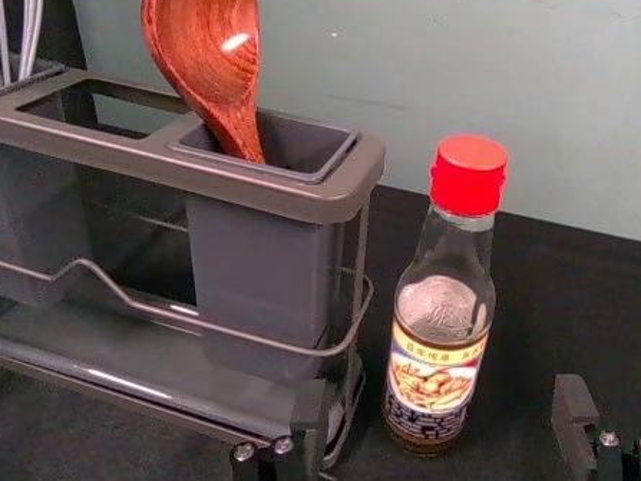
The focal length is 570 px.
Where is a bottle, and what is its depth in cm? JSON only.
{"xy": [446, 293], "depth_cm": 24.3}
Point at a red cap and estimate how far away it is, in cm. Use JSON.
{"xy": [468, 173], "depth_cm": 21.5}
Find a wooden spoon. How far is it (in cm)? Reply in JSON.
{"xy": [200, 17], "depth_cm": 23.0}
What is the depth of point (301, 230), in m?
0.218
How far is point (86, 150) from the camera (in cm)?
21.7
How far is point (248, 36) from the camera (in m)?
0.247
